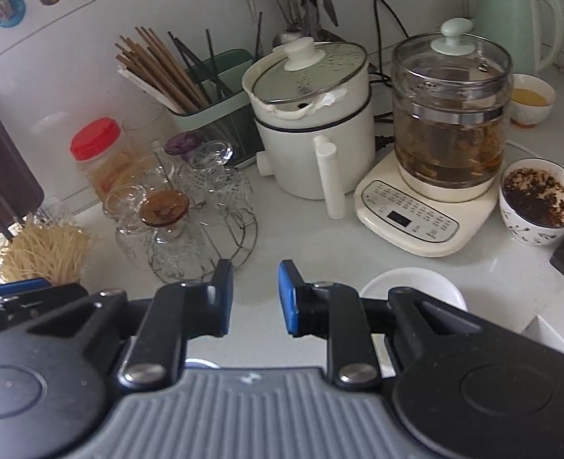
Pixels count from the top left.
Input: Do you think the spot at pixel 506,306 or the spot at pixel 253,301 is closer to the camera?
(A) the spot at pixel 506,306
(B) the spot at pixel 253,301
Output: A
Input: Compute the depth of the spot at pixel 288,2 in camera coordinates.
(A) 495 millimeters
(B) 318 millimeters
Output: A
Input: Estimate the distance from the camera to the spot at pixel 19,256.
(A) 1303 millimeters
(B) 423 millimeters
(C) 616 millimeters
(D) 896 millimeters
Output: B
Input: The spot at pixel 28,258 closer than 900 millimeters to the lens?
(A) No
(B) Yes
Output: B
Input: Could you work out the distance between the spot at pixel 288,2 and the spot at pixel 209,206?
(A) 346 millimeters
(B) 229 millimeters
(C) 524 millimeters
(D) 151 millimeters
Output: A
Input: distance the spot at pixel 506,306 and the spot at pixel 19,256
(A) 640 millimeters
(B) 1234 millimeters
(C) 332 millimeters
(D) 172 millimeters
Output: A
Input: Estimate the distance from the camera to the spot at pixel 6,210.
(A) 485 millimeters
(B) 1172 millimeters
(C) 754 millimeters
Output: A
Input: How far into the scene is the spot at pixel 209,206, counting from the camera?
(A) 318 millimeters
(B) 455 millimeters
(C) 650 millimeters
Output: B
